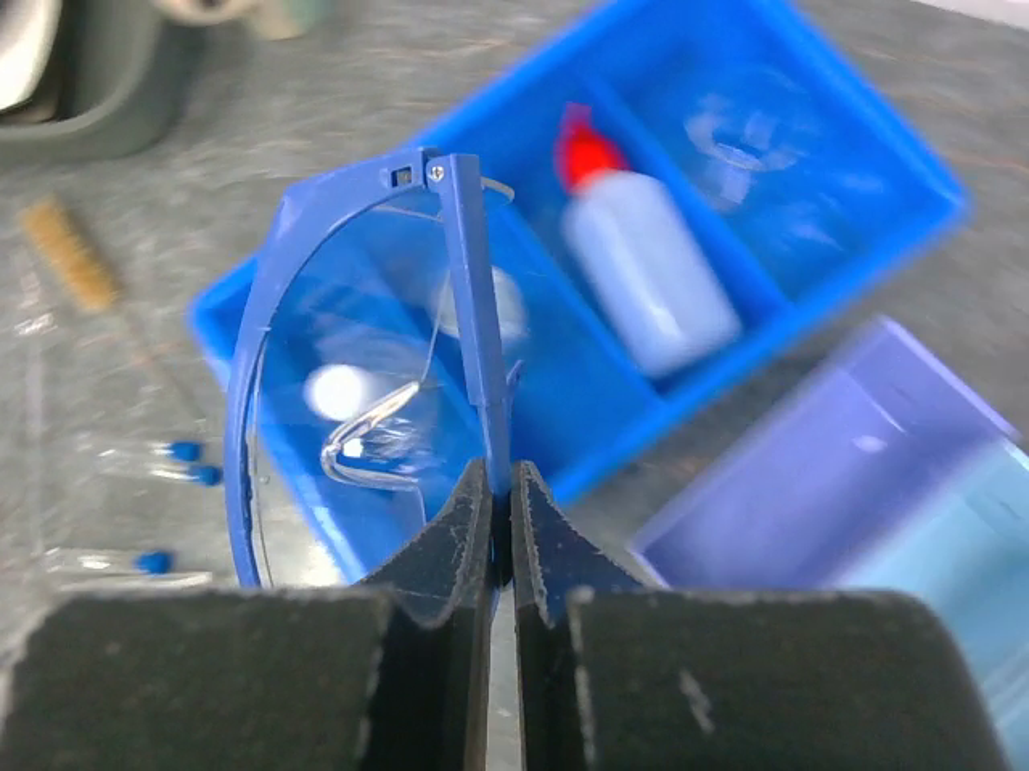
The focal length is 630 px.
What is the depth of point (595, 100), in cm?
35.5
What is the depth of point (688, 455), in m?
0.372
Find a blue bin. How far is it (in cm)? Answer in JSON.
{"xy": [830, 216], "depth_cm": 37.5}
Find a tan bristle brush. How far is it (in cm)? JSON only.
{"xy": [49, 225], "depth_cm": 42.2}
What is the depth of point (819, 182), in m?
0.370
